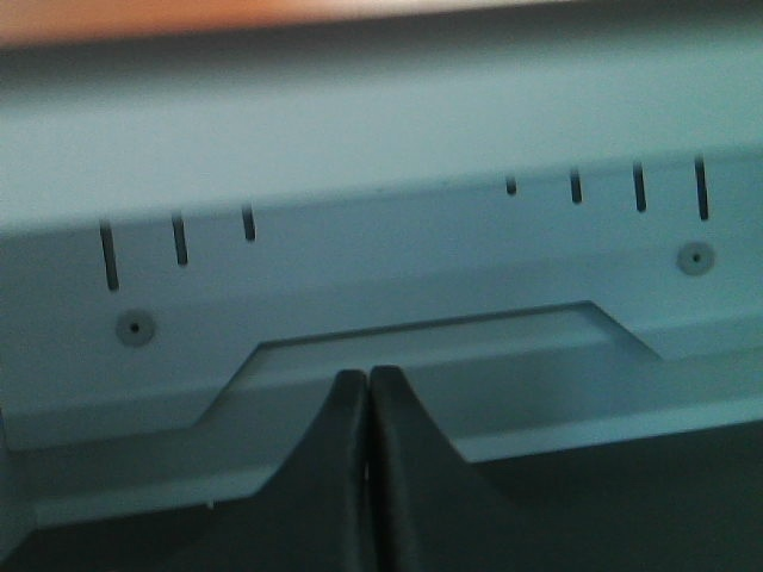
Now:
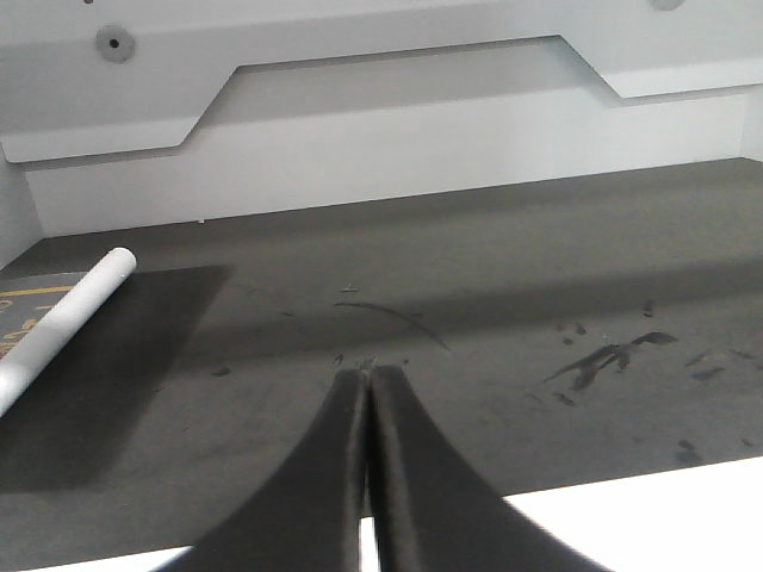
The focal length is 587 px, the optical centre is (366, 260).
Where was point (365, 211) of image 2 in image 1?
hidden
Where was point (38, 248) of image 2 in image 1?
[28, 549]
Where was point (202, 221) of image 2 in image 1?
[211, 505]
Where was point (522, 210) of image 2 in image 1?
[576, 501]
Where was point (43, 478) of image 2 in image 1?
out of view
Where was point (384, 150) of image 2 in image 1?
hidden
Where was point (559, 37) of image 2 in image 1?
[590, 304]
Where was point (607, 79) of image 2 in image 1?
[645, 340]
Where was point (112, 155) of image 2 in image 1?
[120, 437]
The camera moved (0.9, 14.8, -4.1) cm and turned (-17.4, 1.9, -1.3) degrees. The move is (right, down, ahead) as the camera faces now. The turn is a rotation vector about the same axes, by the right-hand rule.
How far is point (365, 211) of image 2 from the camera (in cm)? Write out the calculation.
In image 1: hidden, so can't triangulate
Depth by eye ≈ 96.1 cm
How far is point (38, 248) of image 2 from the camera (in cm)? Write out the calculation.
In image 1: (28, 549)
Lens distortion: small
With the camera's turn undone = (28, 549) rotated by (17.4, -1.9, 1.3) degrees = (30, 347)
Disparity in y = 347 - 248 = 99 px
Pixels from centre = 347 - 260 = 87 px
Depth = (focal length × move down - pixels from centre × move ahead) / disparity = (587 × 14.8 - 87 × (-4.1)) / 99 = (8687.6 - (-356.7)) / 99 = 9044.3 / 99 = 91.4 cm
